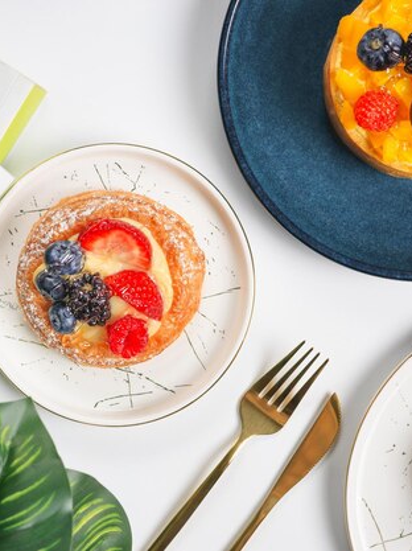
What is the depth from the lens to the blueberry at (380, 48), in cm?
55.3
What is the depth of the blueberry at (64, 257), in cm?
55.3
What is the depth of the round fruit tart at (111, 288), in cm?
58.1
